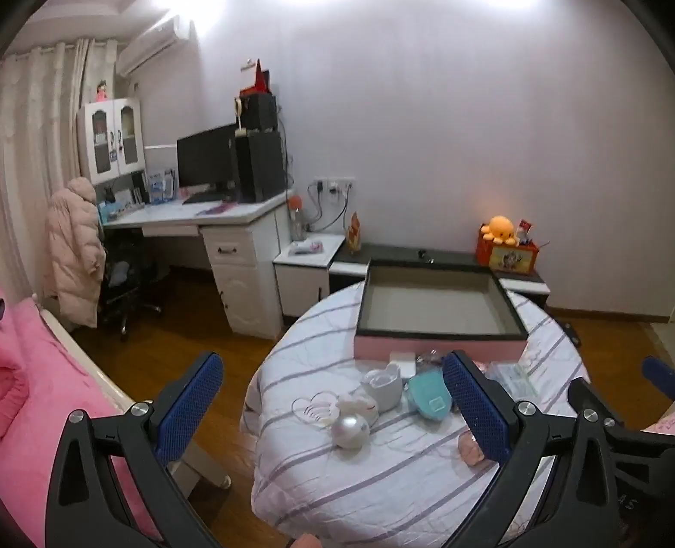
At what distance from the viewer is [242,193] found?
4.135 ft

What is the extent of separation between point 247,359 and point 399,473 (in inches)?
48.78

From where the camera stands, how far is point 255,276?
1.238 metres

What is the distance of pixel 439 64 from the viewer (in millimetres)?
1000

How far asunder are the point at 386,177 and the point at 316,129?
482 millimetres

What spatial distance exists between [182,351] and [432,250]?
1.588m

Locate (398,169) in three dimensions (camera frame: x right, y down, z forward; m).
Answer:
(0.333, -0.569, 1.338)

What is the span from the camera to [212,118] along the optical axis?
144.0cm

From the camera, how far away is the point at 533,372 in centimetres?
32.3

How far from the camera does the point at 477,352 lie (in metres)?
0.351

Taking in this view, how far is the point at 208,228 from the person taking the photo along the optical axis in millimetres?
1163

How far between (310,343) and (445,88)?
140.4cm

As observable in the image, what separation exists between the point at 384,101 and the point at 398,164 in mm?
365

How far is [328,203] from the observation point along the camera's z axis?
4.994 ft

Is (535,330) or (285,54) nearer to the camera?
(535,330)

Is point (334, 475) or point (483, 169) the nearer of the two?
point (334, 475)

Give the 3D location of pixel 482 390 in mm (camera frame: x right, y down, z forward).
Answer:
(51, 40, 76)

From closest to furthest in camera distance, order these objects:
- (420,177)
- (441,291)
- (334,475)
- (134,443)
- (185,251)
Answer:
(134,443) < (334,475) < (441,291) < (420,177) < (185,251)

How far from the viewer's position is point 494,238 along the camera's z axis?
1183 mm

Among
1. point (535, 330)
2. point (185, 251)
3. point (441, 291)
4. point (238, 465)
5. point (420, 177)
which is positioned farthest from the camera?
point (185, 251)

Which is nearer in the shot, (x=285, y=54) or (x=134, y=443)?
(x=134, y=443)

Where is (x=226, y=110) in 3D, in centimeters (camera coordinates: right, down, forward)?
(-71.8, -107.5, 139.5)

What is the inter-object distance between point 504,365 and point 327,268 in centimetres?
104.5
